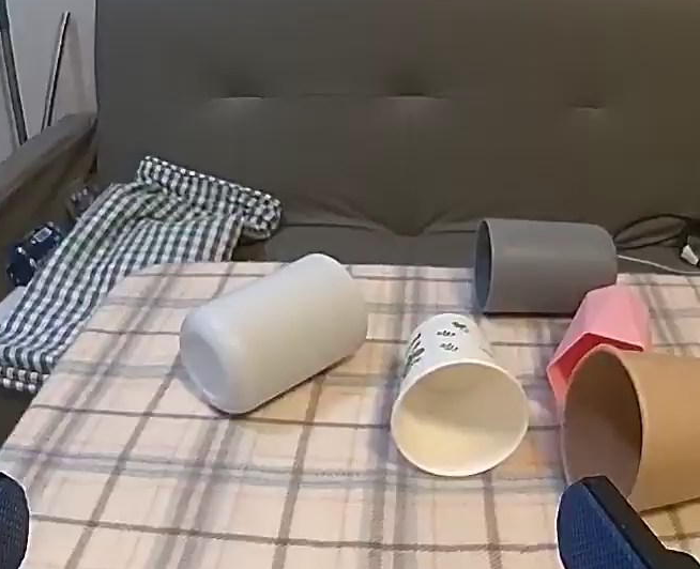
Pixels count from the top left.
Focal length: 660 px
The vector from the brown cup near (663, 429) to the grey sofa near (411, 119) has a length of 87.1 cm.
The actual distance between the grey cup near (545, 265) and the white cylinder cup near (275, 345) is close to 20.9 cm.
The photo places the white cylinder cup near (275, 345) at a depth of 37.8 cm.
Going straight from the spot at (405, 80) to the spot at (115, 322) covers 73.0 cm.
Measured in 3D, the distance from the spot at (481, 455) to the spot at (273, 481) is 11.4 cm.
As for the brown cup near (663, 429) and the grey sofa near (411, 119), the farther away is the grey sofa.
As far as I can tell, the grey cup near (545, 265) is 46.4 cm from the camera.
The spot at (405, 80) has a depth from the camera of 105.3 cm.
